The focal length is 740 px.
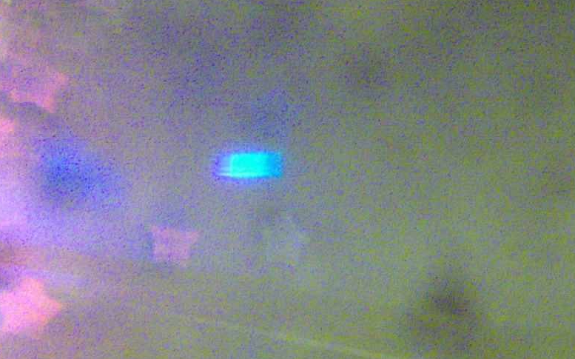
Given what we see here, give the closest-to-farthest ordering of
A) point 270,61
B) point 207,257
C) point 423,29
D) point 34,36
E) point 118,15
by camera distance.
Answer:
point 423,29 < point 270,61 < point 207,257 < point 118,15 < point 34,36

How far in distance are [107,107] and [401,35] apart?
5341mm

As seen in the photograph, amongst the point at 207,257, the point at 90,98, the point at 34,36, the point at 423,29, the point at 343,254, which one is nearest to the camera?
the point at 423,29

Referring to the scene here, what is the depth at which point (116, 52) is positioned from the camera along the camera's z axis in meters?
10.8

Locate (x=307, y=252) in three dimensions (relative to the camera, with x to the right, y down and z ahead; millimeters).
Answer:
(228, 772, 8183)

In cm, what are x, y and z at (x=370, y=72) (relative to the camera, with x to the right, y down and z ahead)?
(88, -110, 772)

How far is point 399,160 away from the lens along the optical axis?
7.48 meters

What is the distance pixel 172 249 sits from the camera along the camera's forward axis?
982 centimetres

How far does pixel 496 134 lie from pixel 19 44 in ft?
29.5

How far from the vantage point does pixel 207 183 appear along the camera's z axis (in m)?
9.52

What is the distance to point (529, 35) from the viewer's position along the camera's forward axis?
6.45m

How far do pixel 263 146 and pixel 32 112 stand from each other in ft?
18.6

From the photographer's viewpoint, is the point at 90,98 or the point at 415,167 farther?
the point at 90,98

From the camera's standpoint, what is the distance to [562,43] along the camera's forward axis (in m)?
6.28

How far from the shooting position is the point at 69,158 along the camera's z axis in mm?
11935

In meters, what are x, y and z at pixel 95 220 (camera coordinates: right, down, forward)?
(-2.86, 0.58, 11.19)

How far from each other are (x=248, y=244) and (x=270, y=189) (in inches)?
27.7

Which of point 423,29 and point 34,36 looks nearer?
point 423,29

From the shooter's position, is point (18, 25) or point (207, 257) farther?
point (18, 25)

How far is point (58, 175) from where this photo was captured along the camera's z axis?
1217cm

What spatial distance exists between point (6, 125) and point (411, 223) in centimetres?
879

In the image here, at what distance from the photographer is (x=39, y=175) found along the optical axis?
12541 mm

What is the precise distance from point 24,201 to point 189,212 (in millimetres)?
4469
